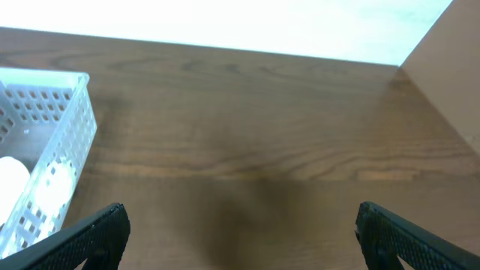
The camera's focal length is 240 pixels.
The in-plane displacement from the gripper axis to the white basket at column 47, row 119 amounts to 10.8 in to the left and 2.1 in down.
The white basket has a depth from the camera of 13.6 in.
